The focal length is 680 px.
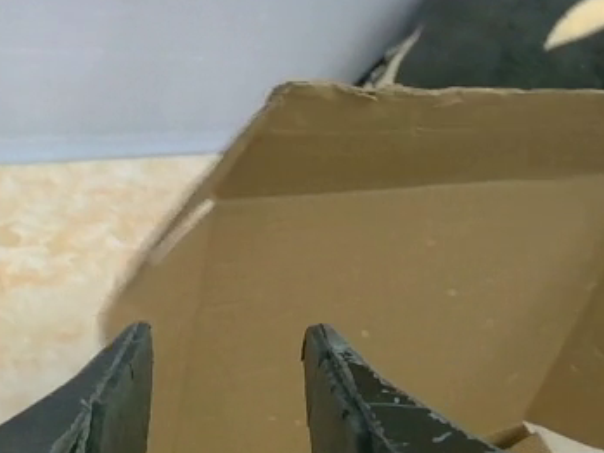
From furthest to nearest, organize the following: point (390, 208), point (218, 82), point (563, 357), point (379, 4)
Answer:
point (379, 4) > point (218, 82) > point (563, 357) > point (390, 208)

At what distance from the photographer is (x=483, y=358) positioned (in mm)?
365

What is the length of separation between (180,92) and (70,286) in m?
0.251

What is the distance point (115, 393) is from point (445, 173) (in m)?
0.193

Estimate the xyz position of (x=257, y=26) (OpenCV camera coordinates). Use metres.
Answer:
(-0.044, -0.191, 0.655)

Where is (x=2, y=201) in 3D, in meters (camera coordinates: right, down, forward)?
(-0.238, -0.020, 0.518)

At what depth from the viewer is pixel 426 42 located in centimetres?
70.4

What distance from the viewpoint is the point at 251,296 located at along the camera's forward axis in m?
0.251

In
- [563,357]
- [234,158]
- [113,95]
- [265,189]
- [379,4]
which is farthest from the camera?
[379,4]

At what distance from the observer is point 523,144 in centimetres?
27.2

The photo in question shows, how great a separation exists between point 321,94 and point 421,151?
6.4cm

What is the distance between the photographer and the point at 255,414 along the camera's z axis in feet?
0.954

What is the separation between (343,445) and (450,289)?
0.756ft

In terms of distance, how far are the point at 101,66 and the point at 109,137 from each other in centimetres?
7.7

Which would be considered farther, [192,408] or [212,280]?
[192,408]

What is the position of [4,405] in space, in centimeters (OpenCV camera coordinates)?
(-18.1, 10.9, 39.1)

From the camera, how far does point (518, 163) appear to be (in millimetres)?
284

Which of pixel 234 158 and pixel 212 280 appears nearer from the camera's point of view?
pixel 234 158

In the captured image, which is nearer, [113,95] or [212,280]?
[212,280]

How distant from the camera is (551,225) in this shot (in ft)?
1.080

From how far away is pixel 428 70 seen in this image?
27.25 inches

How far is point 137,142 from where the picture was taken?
0.651 metres

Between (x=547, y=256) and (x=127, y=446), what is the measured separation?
11.04 inches
